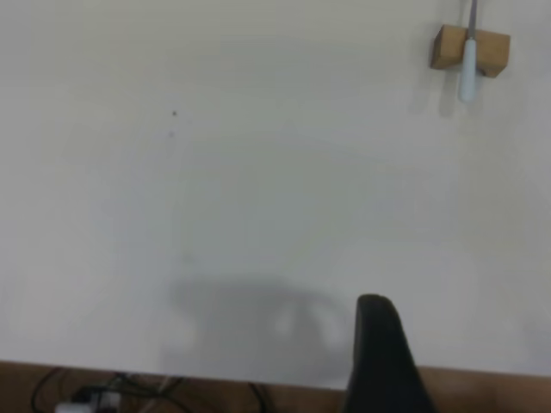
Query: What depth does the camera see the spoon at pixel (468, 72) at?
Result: ~46 centimetres
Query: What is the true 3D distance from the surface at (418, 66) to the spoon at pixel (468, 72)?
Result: ~6 centimetres
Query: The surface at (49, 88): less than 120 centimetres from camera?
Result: Yes
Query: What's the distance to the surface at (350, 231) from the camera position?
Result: ~48 centimetres
